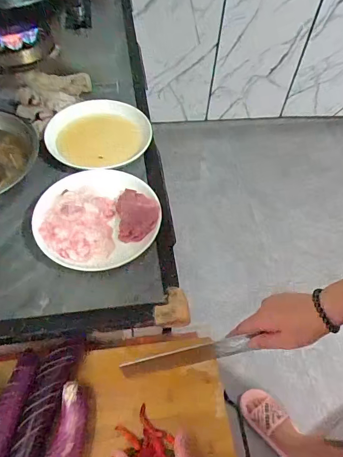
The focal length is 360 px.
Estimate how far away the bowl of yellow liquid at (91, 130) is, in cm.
67.5
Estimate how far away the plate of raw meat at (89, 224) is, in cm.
57.9
